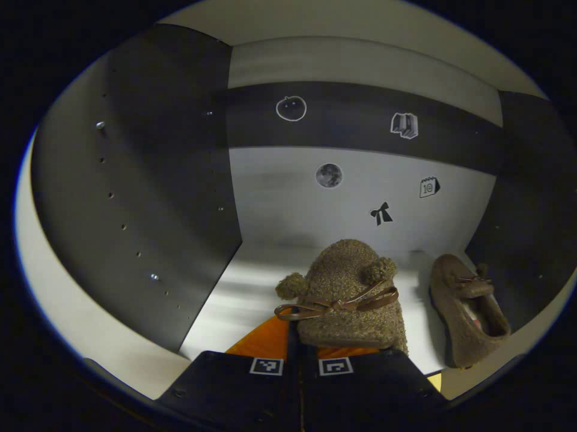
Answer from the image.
* **deeper object, the spot at pixel (330,110) vs the bottom shelf @ (254,288):** bottom shelf @ (254,288)
* **the spot at pixel (351,206) camera range (inches):** 11.6
* **range delta the spot at pixel (263,216) minus the spot at pixel (292,152) (inches):** 2.6
* **Distance (the spot at pixel (292,152), the bottom shelf @ (254,288)) (inches):** 9.3
* **farther one between the spot at pixel (439,325) and the spot at pixel (442,249):** spot at pixel (442,249)
* **the spot at pixel (262,189) depth (from camera) (inches):** 11.9
